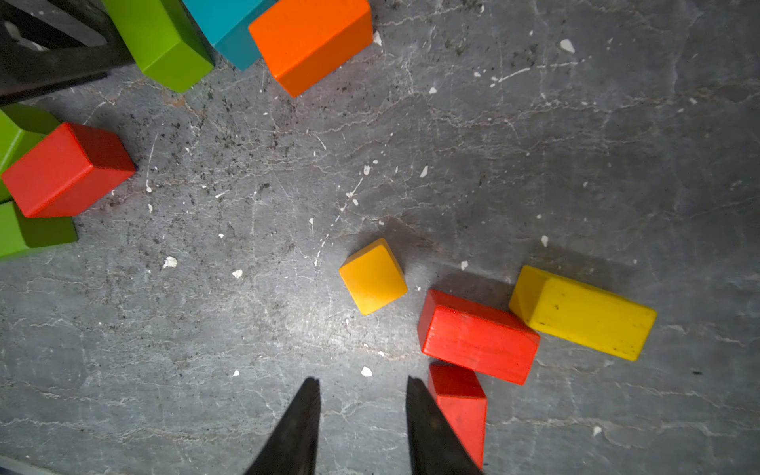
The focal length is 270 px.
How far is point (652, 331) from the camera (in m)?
0.168
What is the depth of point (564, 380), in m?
0.177
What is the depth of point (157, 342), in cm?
20.2
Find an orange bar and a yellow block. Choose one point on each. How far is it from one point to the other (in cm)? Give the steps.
Orange bar: at (310, 35), depth ≈ 13.6 cm
Yellow block: at (563, 307), depth ≈ 14.4 cm
Difference across the image ≈ 18.8 cm
Depth difference = 14.4 - 13.6 = 0.8 cm
Distance = √(difference across the image² + depth difference²) = √(18.8² + 0.8²) = 18.8 cm
